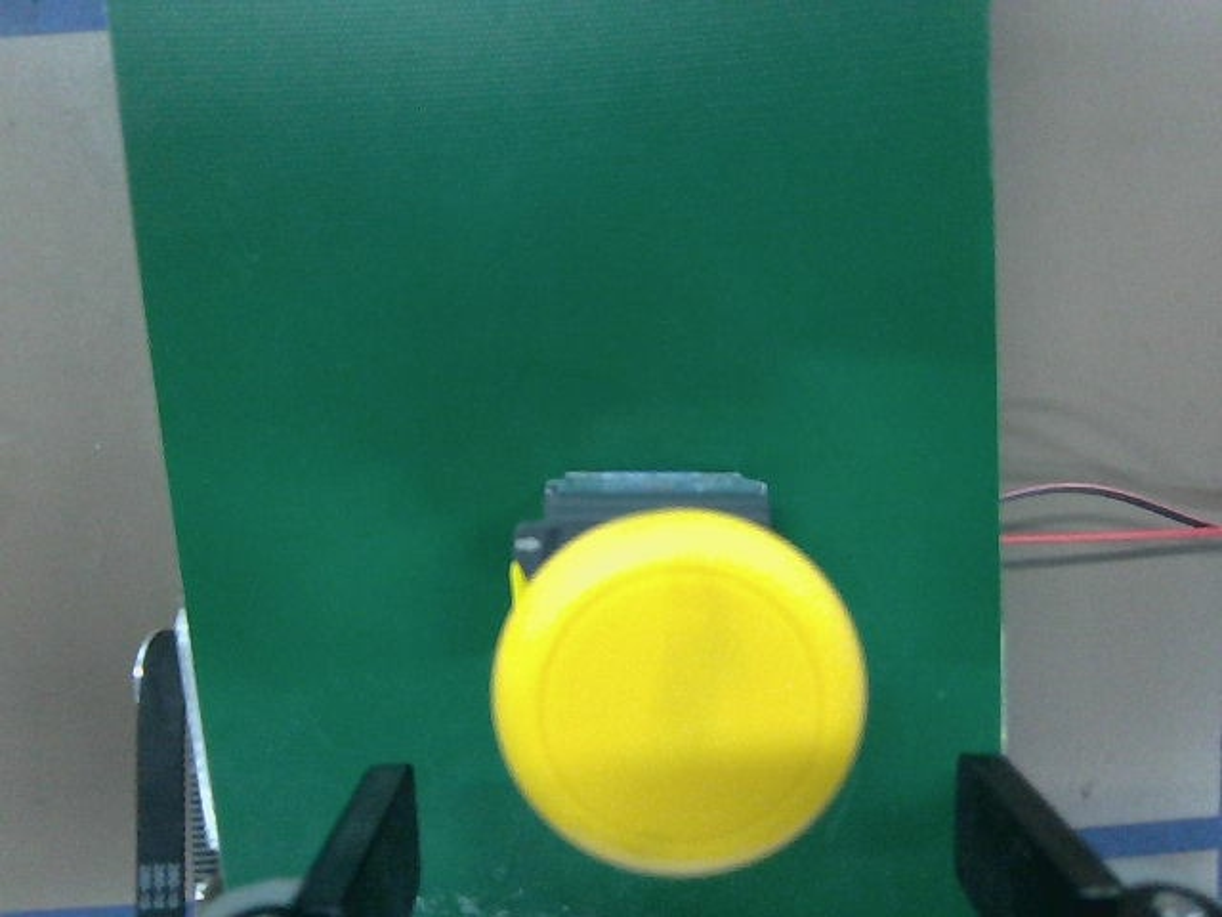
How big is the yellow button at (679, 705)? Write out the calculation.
Actual span ≈ 6.6 cm
Endpoints: (679, 474), (679, 877)
Span in the image = 877 - 474 = 403 px
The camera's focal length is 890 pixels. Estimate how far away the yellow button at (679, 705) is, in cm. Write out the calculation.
Distance = focal length × actual span / span in the image = 890 × 6.6 / 403 = 14.6 cm
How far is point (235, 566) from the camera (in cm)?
16.0
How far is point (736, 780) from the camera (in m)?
0.137
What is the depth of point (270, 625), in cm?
16.1
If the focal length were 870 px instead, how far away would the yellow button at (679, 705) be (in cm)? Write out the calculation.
Distance = focal length × actual span / span in the image = 870 × 6.6 / 403 = 14.2 cm
